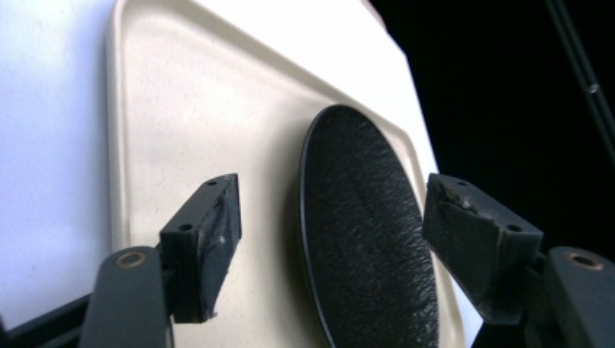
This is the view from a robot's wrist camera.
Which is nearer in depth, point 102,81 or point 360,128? point 102,81
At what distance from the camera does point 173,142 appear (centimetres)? 14.1
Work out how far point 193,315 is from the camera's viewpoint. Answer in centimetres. 7.1
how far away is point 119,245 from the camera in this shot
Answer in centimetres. 10.5
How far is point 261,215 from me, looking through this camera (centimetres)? 17.4
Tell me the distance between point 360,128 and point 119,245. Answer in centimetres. 20.6
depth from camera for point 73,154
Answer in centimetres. 10.7
